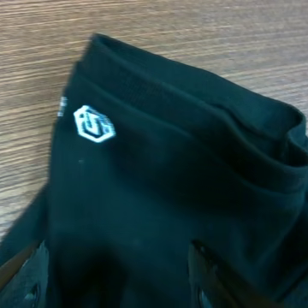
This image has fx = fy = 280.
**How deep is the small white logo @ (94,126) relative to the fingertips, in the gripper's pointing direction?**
6 cm

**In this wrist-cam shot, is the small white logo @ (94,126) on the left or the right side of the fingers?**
left

